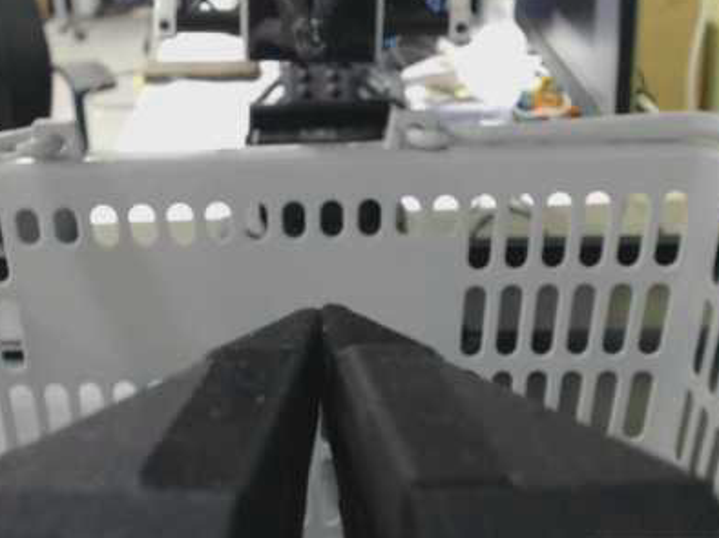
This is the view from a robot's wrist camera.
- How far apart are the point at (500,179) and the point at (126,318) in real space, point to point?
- The actual distance between the point at (500,179) and the point at (126,318) is close to 17.4 cm.
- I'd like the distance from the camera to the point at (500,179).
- Looking through the camera, the point at (500,179) is about 50.1 cm away.
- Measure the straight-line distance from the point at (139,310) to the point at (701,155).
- The Euclidean distance from the point at (139,310) to the point at (701,155) measures 24.9 cm.
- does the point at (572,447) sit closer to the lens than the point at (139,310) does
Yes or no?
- Yes
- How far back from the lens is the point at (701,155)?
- The point at (701,155) appears at a camera distance of 50.2 cm.
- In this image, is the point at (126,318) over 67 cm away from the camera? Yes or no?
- No
